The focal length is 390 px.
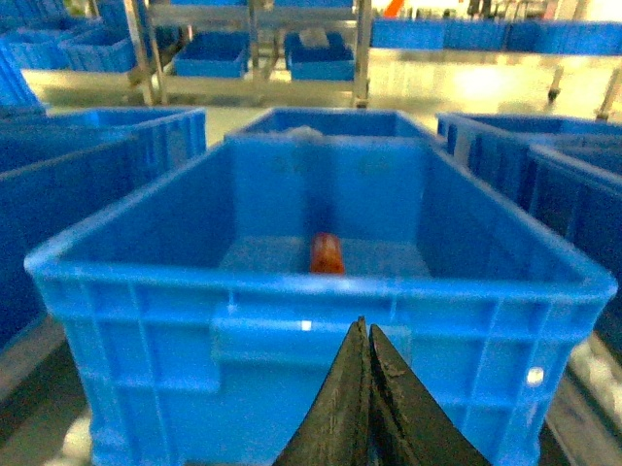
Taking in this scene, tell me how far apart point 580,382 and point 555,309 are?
259mm

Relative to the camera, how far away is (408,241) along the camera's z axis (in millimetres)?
620

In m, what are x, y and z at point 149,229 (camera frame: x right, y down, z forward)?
(-0.144, -0.011, 0.331)

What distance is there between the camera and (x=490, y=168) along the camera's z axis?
2.225 ft

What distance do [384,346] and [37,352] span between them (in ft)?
1.26

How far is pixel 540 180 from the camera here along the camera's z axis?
22.02 inches

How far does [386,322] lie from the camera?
0.20 m

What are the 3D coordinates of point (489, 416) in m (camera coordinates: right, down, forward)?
(0.105, 0.107, 0.238)

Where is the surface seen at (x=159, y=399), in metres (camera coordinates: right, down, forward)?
(-0.096, 0.096, 0.237)

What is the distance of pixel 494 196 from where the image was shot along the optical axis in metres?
0.35

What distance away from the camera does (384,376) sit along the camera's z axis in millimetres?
78

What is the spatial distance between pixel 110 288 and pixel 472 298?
7.36 inches

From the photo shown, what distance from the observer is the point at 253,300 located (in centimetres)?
20.1

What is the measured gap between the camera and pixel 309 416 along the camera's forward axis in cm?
6.9

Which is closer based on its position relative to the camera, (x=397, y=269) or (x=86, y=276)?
(x=86, y=276)

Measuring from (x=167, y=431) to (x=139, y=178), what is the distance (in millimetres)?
499

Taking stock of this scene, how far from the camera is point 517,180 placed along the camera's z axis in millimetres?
608

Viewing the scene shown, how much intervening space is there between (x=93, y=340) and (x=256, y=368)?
0.10 meters

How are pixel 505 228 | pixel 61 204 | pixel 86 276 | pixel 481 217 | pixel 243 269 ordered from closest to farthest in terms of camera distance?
1. pixel 86 276
2. pixel 505 228
3. pixel 481 217
4. pixel 61 204
5. pixel 243 269

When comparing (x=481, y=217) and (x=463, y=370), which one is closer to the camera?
(x=463, y=370)

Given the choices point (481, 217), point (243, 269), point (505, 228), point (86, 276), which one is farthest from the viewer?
point (243, 269)

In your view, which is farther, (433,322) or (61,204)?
(61,204)

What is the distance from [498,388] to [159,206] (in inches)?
11.80
